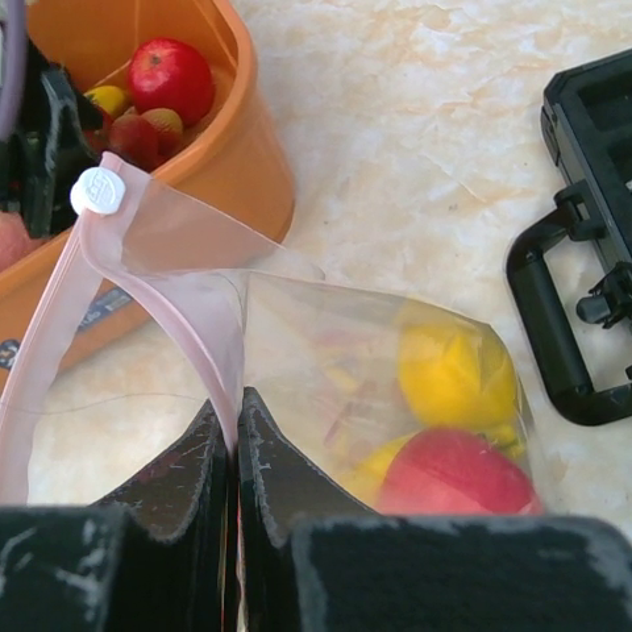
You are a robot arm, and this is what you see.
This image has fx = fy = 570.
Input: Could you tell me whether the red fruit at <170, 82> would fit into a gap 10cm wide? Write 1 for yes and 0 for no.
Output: 1
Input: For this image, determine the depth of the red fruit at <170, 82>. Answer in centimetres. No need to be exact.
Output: ~49cm
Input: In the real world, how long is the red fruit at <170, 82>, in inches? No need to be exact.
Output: ~3in
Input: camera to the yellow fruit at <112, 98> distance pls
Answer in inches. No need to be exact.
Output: ~20in
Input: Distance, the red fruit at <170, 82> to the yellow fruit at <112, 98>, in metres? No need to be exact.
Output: ~0.06m
